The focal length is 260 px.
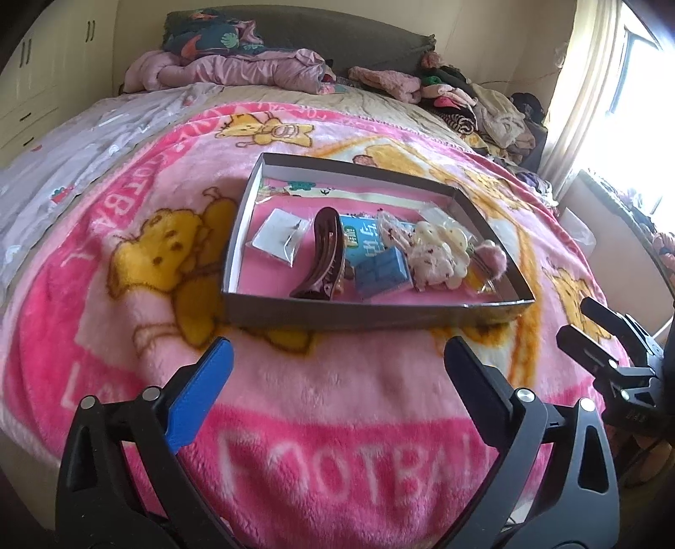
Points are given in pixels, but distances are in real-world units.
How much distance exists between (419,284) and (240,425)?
0.613ft

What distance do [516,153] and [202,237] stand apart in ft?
6.591

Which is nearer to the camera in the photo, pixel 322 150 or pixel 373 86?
pixel 322 150

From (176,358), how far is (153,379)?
0.077 feet

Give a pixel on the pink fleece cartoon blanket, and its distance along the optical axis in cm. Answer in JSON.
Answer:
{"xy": [338, 406], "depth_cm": 16.5}

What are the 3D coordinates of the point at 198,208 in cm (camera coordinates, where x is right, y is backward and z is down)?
(-15.6, -25.7, -6.8)

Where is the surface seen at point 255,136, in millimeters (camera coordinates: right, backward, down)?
(-158, -440, -259)

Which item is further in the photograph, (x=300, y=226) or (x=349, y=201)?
(x=349, y=201)

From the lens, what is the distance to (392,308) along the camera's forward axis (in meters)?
0.181

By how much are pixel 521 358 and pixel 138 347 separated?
0.352 m

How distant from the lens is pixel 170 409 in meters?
0.057

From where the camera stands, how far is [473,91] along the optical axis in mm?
1378

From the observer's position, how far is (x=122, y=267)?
0.546 feet

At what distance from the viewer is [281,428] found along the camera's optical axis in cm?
14.4

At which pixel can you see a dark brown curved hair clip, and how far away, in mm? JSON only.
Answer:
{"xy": [323, 258], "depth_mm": 215}

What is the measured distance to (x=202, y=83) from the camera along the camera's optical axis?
771 mm

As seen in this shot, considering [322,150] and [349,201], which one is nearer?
[349,201]

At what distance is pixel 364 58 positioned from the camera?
1.445 meters

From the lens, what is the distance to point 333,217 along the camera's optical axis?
0.237 metres
